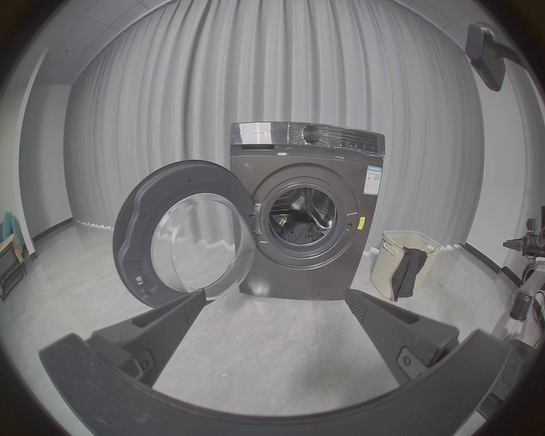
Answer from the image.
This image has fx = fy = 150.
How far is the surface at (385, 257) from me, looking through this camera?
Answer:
71.8 centimeters.
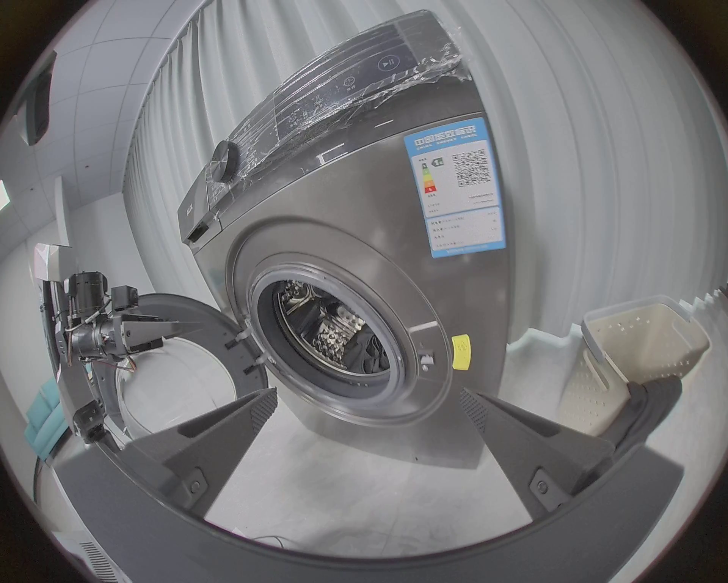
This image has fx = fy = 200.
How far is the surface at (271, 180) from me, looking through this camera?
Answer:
19.9 centimeters.
